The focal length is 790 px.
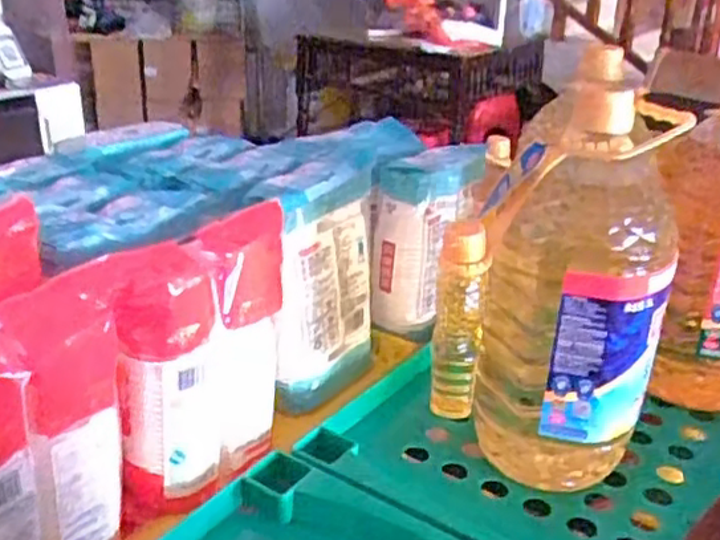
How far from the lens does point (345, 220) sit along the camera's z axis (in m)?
0.79

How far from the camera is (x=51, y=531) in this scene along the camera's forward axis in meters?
0.55

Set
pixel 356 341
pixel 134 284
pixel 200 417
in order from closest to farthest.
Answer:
pixel 134 284 → pixel 200 417 → pixel 356 341

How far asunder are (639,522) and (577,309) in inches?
8.12

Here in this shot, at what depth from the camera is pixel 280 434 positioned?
76.0 cm

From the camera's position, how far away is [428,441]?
29.82 inches

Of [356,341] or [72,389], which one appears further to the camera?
[356,341]

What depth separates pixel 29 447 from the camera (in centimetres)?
51.1

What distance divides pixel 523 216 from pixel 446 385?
16.6 centimetres

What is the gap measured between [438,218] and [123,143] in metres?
0.36

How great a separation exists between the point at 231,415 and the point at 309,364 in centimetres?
12.1

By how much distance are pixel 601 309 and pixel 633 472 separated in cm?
22.4

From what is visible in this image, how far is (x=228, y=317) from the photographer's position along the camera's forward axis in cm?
64.7

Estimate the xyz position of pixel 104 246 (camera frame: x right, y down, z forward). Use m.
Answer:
(-0.208, -0.019, 0.643)

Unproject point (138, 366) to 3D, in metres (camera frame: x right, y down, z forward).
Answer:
(-0.171, 0.075, 0.611)

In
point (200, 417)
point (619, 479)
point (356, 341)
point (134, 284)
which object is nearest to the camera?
point (134, 284)

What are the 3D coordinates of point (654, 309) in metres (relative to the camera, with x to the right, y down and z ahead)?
(0.235, 0.032, 0.629)

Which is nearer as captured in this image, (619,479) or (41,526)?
(41,526)

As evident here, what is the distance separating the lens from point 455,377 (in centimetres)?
67.9

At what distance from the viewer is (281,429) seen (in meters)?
0.76

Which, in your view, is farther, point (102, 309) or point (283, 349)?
point (283, 349)

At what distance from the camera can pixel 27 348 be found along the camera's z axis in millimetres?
507

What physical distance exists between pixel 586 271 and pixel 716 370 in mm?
297
